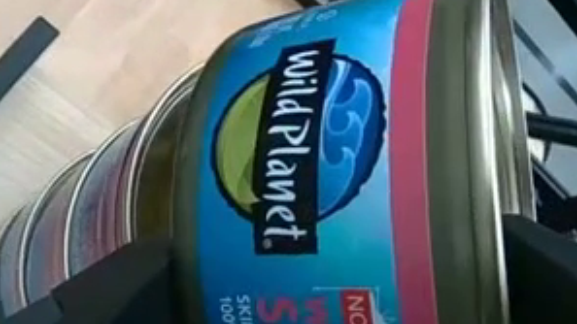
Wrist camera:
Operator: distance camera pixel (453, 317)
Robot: 0.084m
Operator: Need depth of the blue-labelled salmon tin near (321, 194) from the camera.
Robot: 0.090m
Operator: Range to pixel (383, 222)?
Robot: 0.086m
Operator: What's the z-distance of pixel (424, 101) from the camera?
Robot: 0.088m
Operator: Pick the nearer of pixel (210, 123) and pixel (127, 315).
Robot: pixel (127, 315)
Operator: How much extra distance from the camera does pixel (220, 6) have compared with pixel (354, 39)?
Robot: 0.465m
